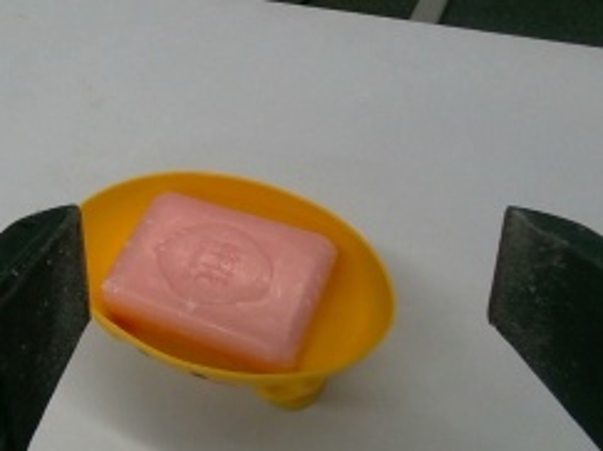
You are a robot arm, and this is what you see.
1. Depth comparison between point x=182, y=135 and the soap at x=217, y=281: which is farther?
point x=182, y=135
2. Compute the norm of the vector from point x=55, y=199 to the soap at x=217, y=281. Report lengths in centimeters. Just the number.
14.3
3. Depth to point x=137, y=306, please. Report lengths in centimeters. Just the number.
18.3
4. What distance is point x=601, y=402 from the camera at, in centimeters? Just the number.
8.1
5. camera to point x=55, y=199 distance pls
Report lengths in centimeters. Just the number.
27.9
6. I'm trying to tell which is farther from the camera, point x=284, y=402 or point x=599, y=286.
point x=284, y=402
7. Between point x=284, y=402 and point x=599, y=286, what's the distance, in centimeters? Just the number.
15.2
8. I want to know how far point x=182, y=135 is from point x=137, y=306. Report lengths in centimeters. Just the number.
14.4
